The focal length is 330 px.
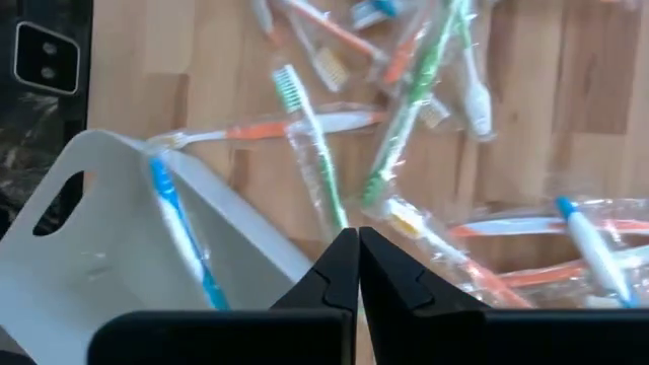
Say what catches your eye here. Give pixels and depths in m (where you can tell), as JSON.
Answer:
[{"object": "clear bin", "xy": [112, 243]}, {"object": "blue brush", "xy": [183, 237], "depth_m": 0.201}, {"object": "green brush", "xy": [316, 152], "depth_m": 0.233}]

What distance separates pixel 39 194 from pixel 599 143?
13.45 inches

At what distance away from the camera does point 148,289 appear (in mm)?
269

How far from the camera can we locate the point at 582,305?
213 millimetres

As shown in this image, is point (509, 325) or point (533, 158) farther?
point (533, 158)

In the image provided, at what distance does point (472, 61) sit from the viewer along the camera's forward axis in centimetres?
19.8

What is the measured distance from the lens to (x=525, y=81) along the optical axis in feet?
0.712

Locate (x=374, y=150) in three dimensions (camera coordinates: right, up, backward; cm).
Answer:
(3.1, 2.3, -23.4)

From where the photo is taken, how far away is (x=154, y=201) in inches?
10.48

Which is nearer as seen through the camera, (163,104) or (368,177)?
(368,177)

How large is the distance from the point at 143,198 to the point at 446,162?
9.40 inches

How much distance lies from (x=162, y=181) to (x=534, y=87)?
24.4cm

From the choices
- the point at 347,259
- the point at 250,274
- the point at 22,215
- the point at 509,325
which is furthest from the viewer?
the point at 250,274

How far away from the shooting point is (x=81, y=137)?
181mm

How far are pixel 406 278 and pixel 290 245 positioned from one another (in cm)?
18.4

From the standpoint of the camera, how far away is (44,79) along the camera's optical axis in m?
0.243

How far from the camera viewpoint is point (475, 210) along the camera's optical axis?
0.224 meters

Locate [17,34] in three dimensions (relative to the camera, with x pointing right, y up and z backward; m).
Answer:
(-0.219, 0.103, -0.227)
